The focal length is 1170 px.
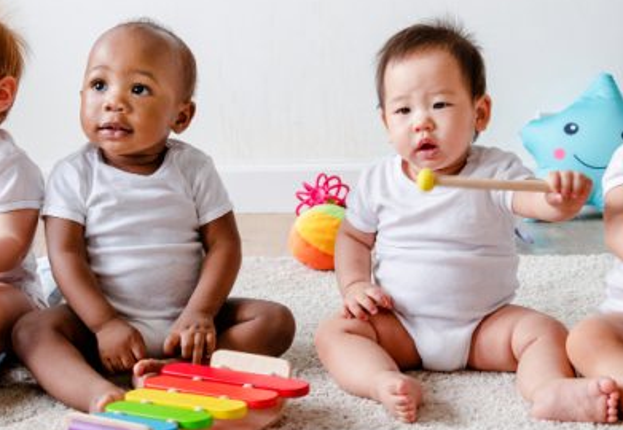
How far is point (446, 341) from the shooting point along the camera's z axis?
55.6 inches

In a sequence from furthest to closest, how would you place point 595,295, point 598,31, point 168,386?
1. point 598,31
2. point 595,295
3. point 168,386

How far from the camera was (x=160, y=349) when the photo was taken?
1.46 m

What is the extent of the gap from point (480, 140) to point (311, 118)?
1.23 feet

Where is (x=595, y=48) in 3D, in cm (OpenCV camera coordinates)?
(61, -36, 248)

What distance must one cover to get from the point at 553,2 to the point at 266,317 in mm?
1295

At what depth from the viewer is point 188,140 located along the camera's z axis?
2620mm

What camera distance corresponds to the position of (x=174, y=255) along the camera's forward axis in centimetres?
147

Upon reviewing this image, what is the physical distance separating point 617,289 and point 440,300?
0.21m

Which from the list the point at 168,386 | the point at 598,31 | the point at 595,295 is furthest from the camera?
the point at 598,31

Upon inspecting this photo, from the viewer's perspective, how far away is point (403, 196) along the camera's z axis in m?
1.45

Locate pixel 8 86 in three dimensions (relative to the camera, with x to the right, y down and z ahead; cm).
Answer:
(-39, -17, 152)

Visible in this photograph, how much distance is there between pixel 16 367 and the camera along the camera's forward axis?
1.47m

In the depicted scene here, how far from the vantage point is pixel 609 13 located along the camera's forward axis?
96.9 inches

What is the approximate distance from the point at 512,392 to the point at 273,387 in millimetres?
279

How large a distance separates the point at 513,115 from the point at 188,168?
1.19 meters

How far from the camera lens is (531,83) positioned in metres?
2.51

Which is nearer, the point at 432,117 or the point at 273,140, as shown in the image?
the point at 432,117

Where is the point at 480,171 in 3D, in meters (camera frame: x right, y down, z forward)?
(0.21, -0.05, 1.42)

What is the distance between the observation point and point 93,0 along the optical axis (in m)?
2.55

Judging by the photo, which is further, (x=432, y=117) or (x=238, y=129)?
(x=238, y=129)

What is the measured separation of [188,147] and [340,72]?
1054 millimetres

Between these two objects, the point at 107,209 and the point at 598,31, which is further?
the point at 598,31
